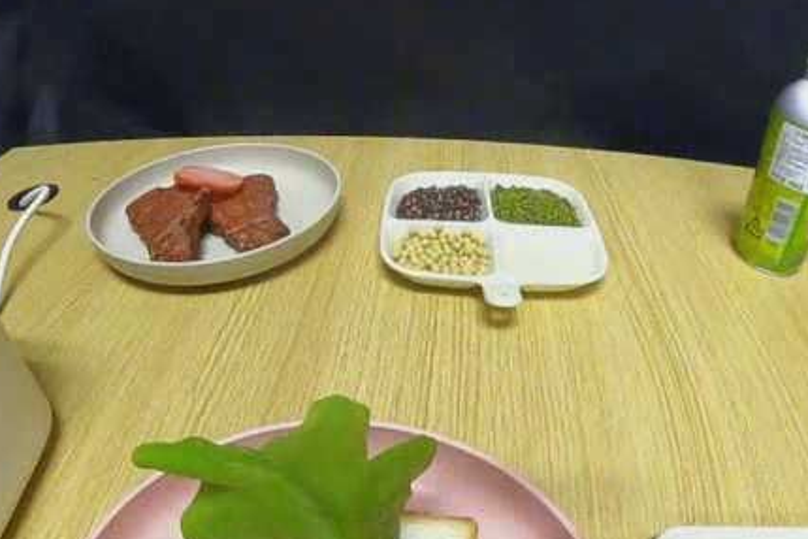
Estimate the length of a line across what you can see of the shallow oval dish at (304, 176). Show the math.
Actual size ≈ 20.7 cm
Edge pixels: (89, 235), (340, 193)
Apparent size = √((340 - 89)² + (235 - 193)²) = 254 px
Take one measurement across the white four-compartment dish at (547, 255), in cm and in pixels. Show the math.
Actual size ≈ 16.6 cm
Edge pixels: (381, 233), (605, 247)
Apparent size = √((605 - 381)² + (247 - 233)²) = 224 px
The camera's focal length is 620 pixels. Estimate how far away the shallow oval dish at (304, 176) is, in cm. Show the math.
Depth = focal length · actual size / apparent size = 620 · 20.7 / 254 = 50.5 cm
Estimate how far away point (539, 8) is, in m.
0.577
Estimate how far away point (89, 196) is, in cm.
55.4
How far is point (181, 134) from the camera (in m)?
0.815
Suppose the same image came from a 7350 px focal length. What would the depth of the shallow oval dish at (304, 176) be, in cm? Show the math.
Depth = focal length · actual size / apparent size = 7350 · 20.7 / 254 = 599.0 cm
